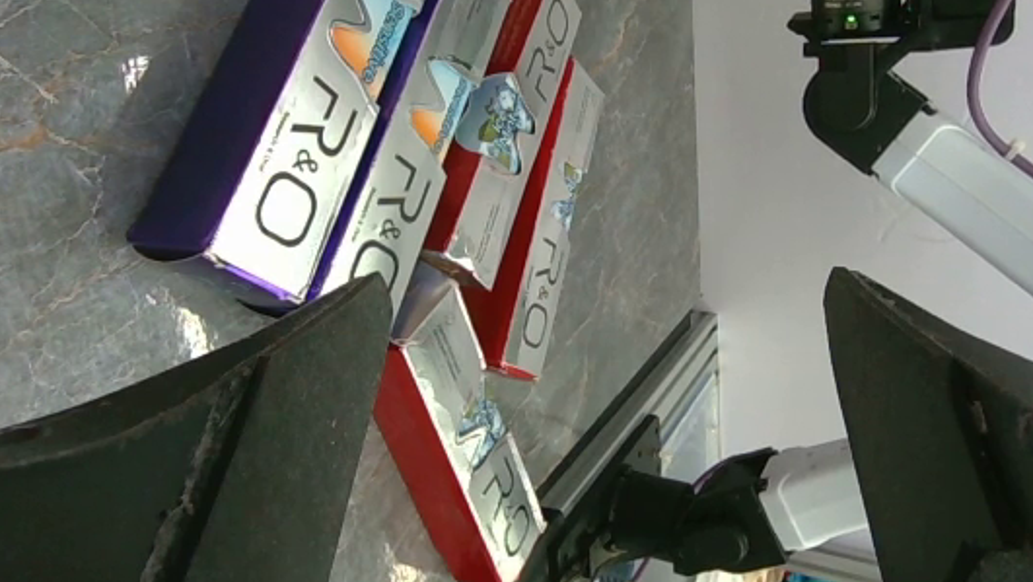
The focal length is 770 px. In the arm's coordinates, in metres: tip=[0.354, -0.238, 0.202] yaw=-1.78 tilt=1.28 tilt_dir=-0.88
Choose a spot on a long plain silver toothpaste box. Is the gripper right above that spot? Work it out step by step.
Long plain silver toothpaste box: pixel (242, 209)
Going straight down, the gripper lands at: (46, 250)
Error right in the picture ≈ 0.039 m
Error up in the picture ≈ 0.011 m
Picture right, in the arm's axes = (cos(yaw), sin(yaw)) = (cos(-1.78), sin(-1.78)) = (-0.208, -0.978)
Picture up, in the arm's axes = (-sin(yaw), cos(yaw)) = (0.978, -0.208)
Move = error right * picture right + error up * picture up = 0.039 * (-0.208, -0.978) + 0.011 * (0.978, -0.208) = (0.003, -0.040) m
Target = tip + move = (0.354, -0.238) + (0.003, -0.040) = (0.357, -0.278) m
Length of the move = sqrt(0.003^2 + (-0.040)^2) = 0.040 m
Lined up (within 0.02 m)? 0.040 >= 0.02, so no
